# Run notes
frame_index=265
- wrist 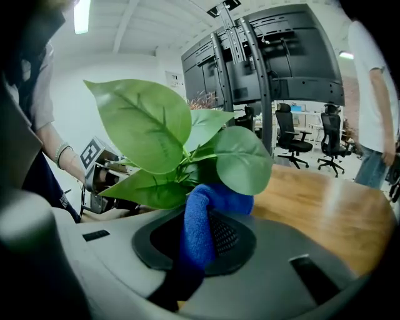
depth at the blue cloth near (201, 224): 77mm.
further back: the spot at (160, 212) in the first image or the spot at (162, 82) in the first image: The spot at (162, 82) in the first image.
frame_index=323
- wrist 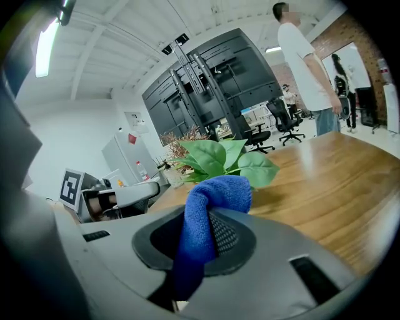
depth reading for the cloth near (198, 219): 82mm.
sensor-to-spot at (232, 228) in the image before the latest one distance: 59mm.
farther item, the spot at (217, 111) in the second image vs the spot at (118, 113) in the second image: The spot at (118, 113) in the second image.
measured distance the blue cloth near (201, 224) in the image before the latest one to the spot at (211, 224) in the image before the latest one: 12mm.
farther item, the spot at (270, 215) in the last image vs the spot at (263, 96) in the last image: The spot at (263, 96) in the last image.
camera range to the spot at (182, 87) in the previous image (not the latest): 1807mm.
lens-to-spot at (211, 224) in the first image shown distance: 82mm.
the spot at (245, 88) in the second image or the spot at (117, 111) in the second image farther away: The spot at (117, 111) in the second image.
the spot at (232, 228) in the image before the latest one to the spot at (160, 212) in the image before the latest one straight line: 64mm.
